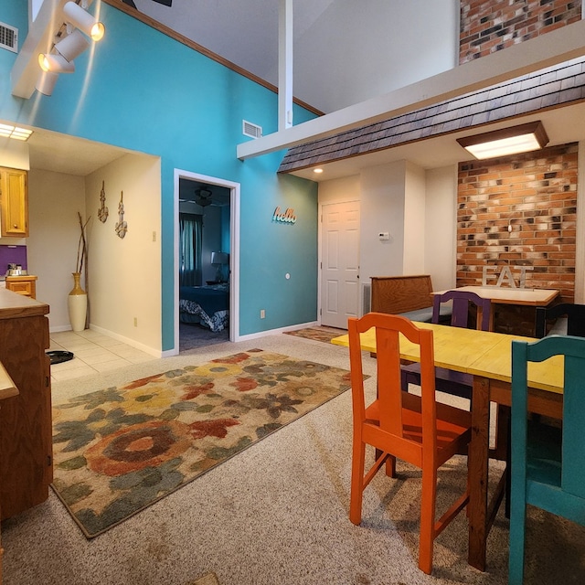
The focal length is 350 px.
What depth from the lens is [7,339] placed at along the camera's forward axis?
1.51 m

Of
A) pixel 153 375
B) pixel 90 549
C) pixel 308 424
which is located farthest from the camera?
pixel 153 375

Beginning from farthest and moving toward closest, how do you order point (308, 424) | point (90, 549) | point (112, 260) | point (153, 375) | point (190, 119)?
1. point (112, 260)
2. point (190, 119)
3. point (153, 375)
4. point (308, 424)
5. point (90, 549)

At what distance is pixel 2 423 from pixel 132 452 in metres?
0.76

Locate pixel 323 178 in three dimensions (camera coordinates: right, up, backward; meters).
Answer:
(0.53, 1.97, -6.02)

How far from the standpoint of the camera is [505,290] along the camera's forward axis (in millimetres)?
4109

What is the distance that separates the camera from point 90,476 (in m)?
1.85

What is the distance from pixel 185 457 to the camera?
204cm

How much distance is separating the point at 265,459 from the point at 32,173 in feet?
19.2

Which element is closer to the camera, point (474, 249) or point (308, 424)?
point (308, 424)

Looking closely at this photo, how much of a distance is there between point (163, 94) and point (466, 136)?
11.5ft

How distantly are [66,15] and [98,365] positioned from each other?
10.4 feet

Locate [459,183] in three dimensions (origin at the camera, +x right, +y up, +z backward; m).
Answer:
(2.36, 1.54, -4.92)

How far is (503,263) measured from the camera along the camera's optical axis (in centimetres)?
457

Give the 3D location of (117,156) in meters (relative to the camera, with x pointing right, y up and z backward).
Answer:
(-2.35, 1.83, -4.68)

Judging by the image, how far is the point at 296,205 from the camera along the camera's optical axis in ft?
19.3

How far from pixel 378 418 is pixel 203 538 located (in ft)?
2.93

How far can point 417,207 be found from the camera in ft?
16.9

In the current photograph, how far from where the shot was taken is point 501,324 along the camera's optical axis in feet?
13.1

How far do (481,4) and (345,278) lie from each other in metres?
3.94

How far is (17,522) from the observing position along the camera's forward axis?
1.54 m

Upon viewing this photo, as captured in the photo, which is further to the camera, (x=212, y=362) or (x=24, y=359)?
(x=212, y=362)

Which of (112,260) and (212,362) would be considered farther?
(112,260)
